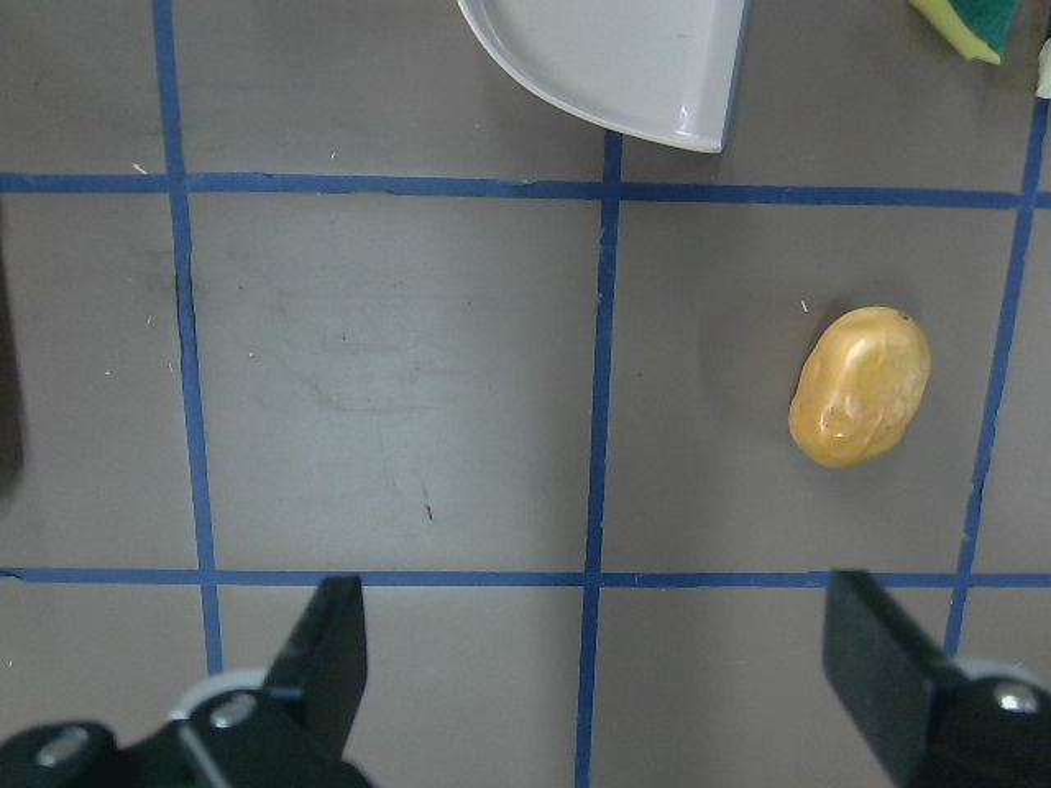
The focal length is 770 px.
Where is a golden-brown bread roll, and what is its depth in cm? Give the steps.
Location: (859, 384)
Edges: (818, 461), (902, 313)
Size in pixels = sqrt((902 - 818)**2 + (461 - 313)**2) = 170 px
True size ~ 9.2 cm
Distance = focal length * true size / size in pixels = 770 * 9.2 / 170 = 41.7 cm
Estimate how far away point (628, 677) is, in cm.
50.3
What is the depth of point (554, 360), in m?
0.451
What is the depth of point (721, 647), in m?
0.500
